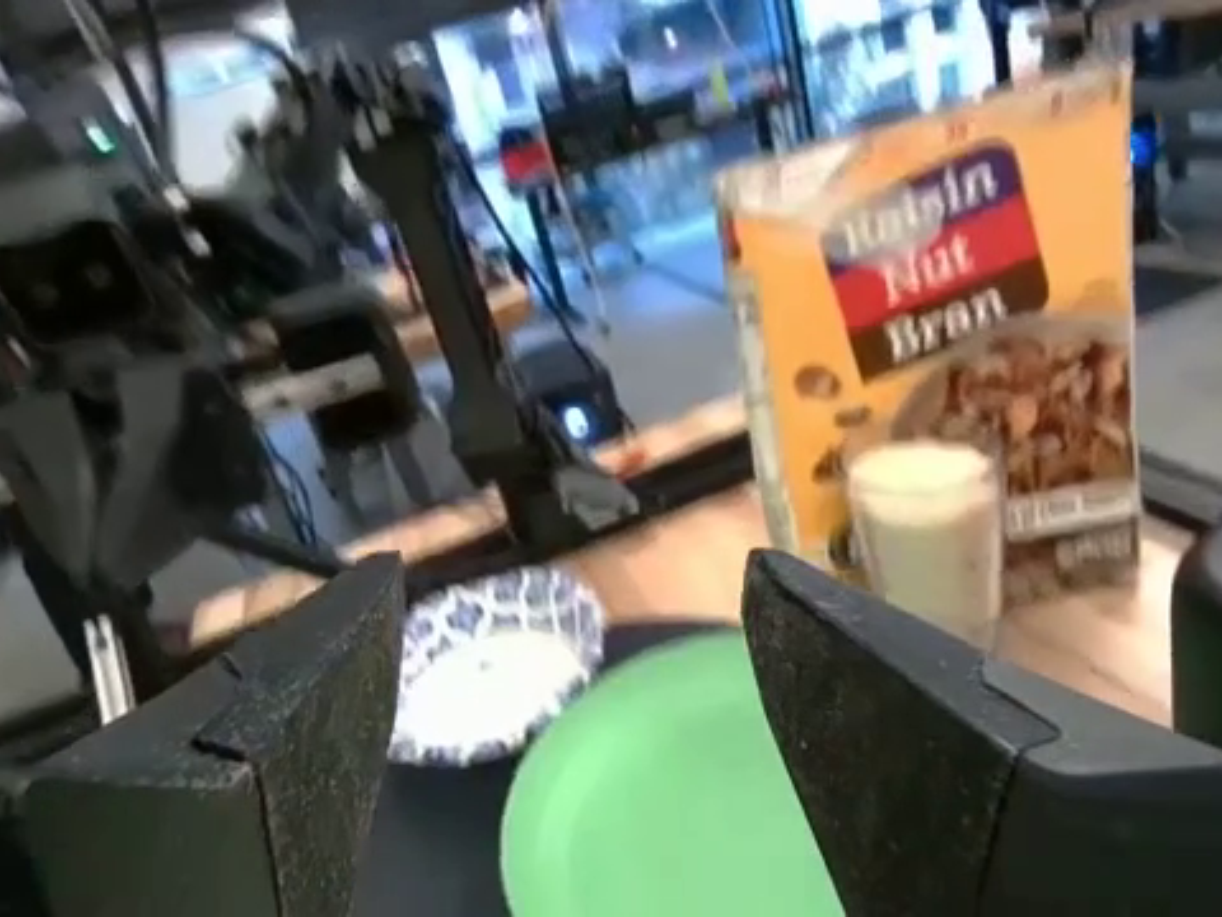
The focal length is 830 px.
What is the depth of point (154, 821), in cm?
4.6
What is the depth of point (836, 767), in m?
0.083
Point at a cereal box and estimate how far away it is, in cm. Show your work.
Location: (930, 233)
Endpoints: (742, 341), (1132, 331)
Apparent size = √((1132 - 742)² + (341 - 331)²) = 390 px
Real size ≈ 22.1 cm
Distance from the camera = focal length · real size / apparent size = 830 · 22.1 / 390 = 47.0 cm
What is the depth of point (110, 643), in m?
0.674
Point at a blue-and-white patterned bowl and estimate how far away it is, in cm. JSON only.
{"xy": [505, 635], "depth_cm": 64.1}
